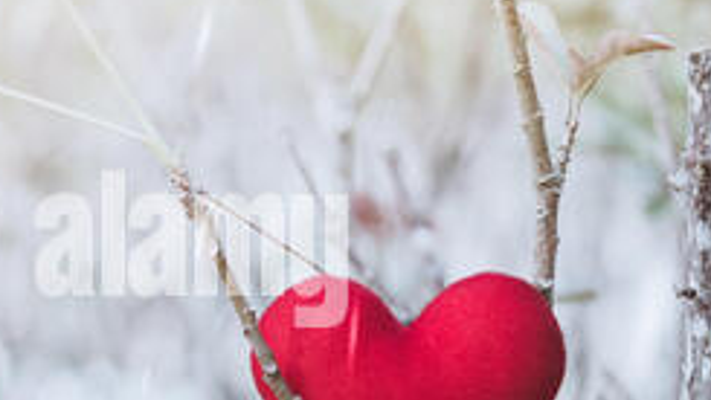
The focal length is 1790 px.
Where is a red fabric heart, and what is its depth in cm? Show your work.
Position in the image: (416, 381)
Opposite edges: (253, 369), (558, 389)
Apparent size = sqrt((558 - 253)^2 + (389 - 369)^2) = 306 px
True size: about 8.6 cm
Distance = focal length * true size / apparent size = 1790 * 8.6 / 306 = 50.3 cm
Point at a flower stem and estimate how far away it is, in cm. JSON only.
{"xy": [108, 65], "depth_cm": 49.8}
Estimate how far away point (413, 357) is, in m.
0.509
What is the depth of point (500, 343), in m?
0.498
